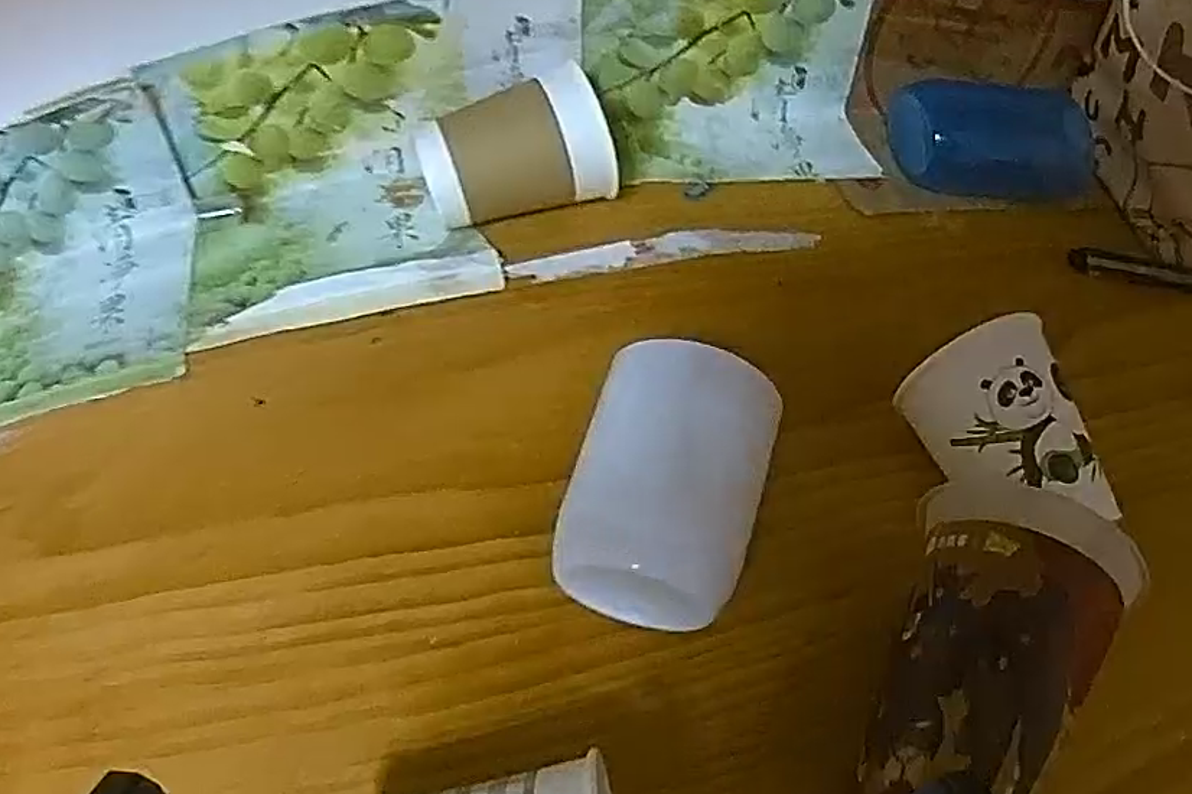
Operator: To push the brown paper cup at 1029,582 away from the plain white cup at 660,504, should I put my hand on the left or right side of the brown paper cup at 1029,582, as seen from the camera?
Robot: left
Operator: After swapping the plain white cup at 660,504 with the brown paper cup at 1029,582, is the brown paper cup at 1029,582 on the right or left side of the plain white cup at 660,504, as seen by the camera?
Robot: left
